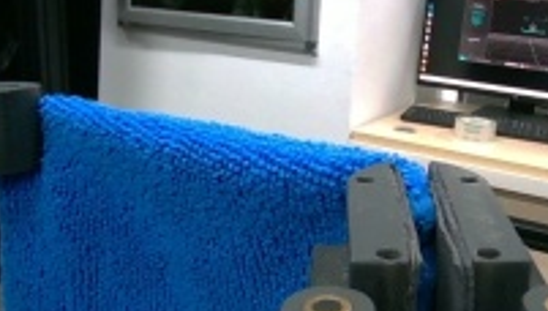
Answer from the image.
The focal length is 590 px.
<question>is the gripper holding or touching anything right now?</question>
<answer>yes, it's gripping a fluffy blue cloth by its corner.</answer>
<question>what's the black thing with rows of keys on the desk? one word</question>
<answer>keyboard</answer>
<question>camera to pixel x=148, y=28 distance pls
Measure in feet. Round it. Leave out the unit.</question>
<answer>6</answer>
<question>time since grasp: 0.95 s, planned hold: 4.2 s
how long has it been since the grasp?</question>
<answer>0.95 s</answer>
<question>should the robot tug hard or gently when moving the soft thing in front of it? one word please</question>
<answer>gently</answer>
